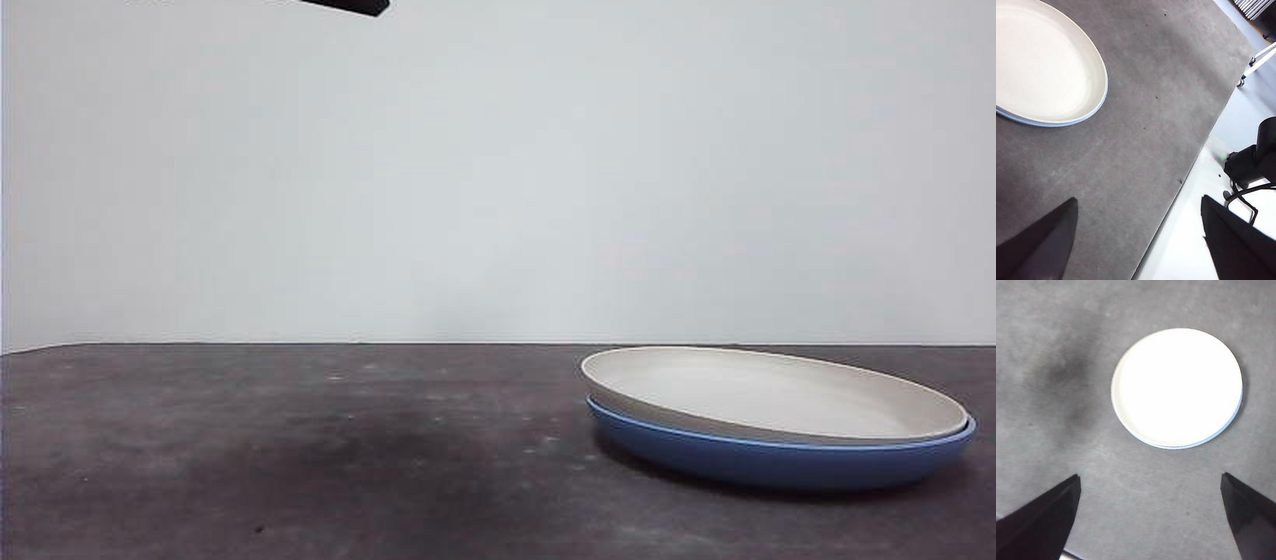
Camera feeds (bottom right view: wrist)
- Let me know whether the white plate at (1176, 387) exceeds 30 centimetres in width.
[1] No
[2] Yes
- 1
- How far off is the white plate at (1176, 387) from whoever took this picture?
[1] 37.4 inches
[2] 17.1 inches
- 2
